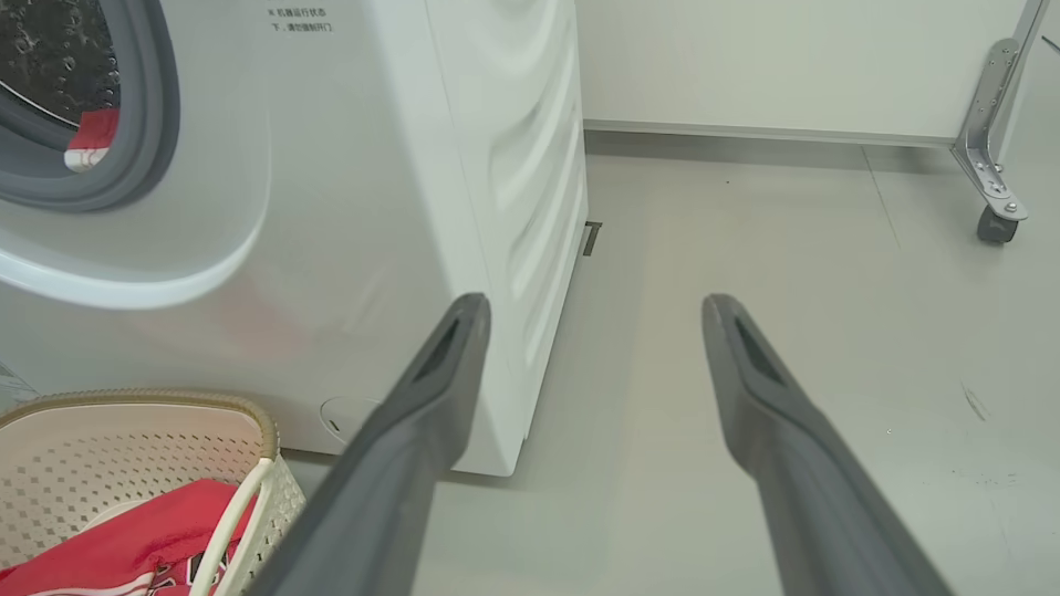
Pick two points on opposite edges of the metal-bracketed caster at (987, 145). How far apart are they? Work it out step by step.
Physical size ~ 25.7 cm
Endpoints: (984, 64), (992, 242)
Apparent size = sqrt((992 - 984)**2 + (242 - 64)**2) = 178 px
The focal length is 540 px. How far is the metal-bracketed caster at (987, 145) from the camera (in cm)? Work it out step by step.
Depth = focal length * physical size / apparent size = 540 * 25.7 / 178 = 78.0 cm
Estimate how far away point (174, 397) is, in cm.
45.8
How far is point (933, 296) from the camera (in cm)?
68.7
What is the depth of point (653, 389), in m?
0.61
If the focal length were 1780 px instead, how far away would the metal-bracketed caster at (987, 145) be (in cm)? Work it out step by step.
Depth = focal length * physical size / apparent size = 1780 * 25.7 / 178 = 257.0 cm
